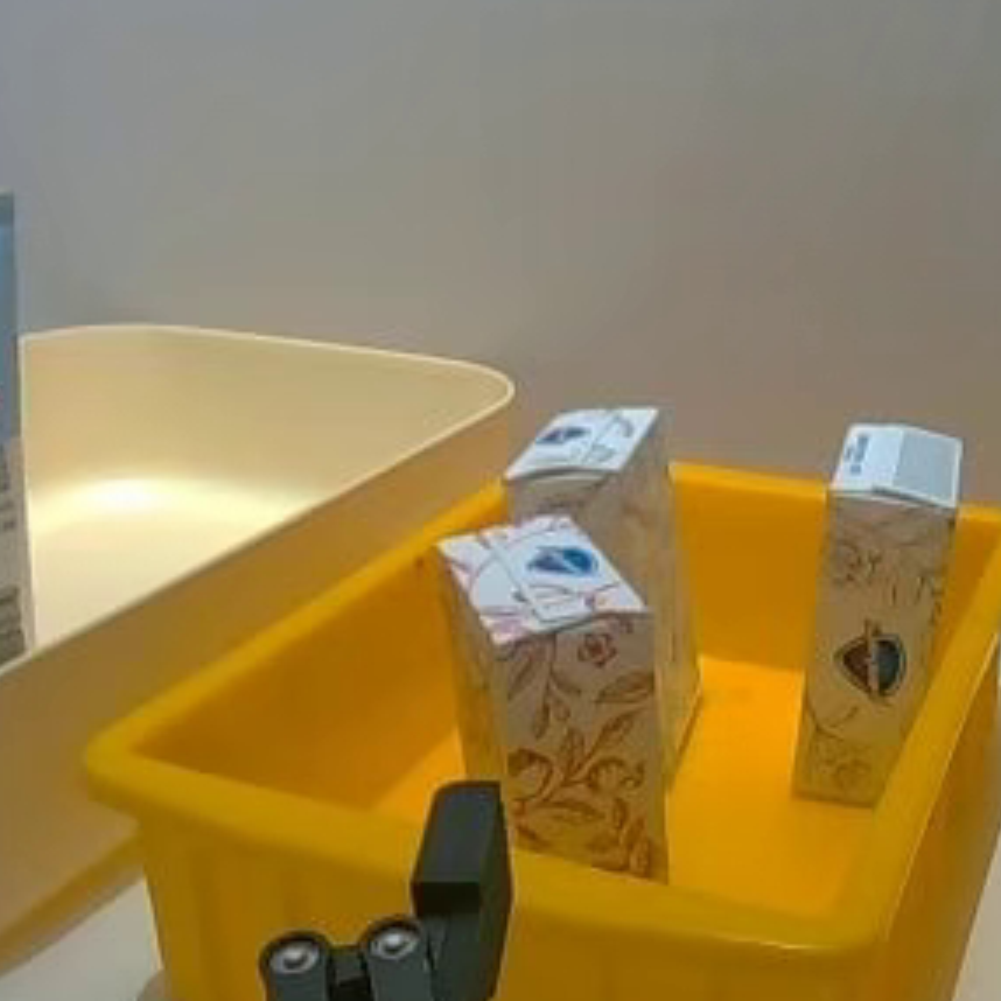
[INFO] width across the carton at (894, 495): 0.033 m
